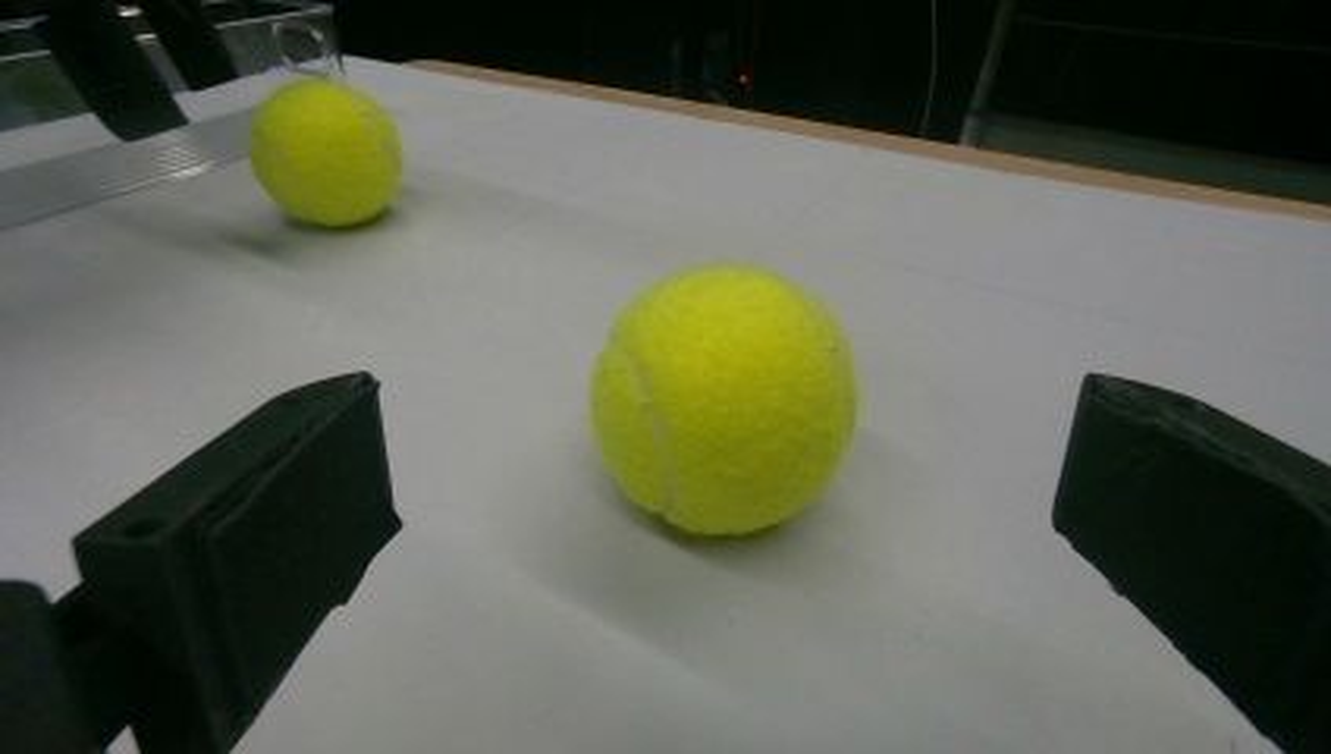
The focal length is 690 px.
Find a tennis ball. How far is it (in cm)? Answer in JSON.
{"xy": [723, 372], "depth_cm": 14.1}
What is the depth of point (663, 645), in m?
0.154
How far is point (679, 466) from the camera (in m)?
0.147
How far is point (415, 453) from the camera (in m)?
0.204
